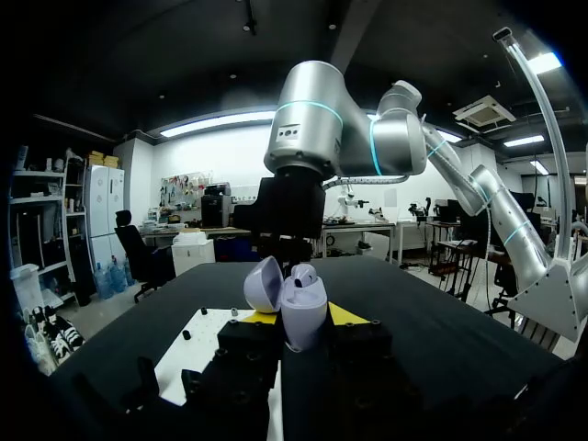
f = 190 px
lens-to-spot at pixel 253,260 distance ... 275.7 cm
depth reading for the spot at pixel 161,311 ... 28.4 cm
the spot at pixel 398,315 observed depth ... 28.9 cm
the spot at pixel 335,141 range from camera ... 21.7 cm
